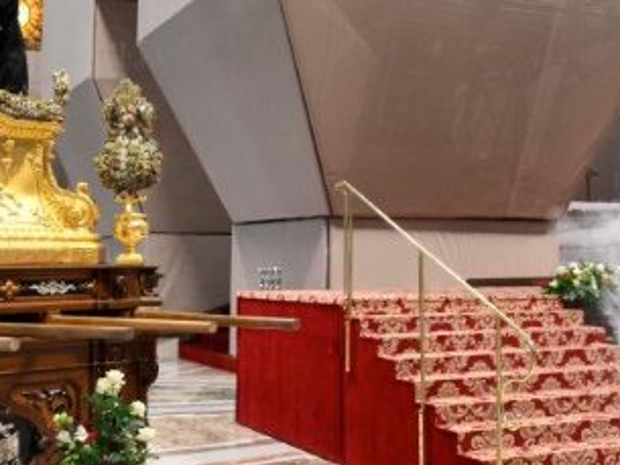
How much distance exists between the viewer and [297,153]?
992cm

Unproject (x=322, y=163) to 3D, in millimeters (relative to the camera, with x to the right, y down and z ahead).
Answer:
(117, -630, 9817)

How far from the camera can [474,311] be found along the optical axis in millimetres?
8448

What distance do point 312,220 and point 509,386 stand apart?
11.3ft

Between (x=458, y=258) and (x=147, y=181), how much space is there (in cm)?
566

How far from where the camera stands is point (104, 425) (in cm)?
440

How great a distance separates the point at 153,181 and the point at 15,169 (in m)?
0.64

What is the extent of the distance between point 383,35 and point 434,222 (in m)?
2.09

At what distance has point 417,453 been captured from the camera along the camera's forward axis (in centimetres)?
688

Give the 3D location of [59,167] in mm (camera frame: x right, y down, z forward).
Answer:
(-3717, -990, 16598)

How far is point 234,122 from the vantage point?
10.6 m

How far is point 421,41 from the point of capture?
946 cm

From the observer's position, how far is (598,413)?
7.20 m

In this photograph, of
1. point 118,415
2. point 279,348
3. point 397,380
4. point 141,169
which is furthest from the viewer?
point 279,348

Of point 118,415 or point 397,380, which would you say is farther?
point 397,380

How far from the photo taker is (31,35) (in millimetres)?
24739

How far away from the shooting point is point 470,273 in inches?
418

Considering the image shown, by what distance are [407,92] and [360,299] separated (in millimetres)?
2424

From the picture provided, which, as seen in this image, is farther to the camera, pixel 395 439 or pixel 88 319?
pixel 395 439

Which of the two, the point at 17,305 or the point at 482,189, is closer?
the point at 17,305

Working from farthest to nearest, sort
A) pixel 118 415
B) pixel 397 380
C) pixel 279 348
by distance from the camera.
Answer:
pixel 279 348 → pixel 397 380 → pixel 118 415

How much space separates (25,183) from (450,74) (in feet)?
17.5

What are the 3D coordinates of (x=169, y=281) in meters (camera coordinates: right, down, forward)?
(-1.87, 0.65, 14.90)
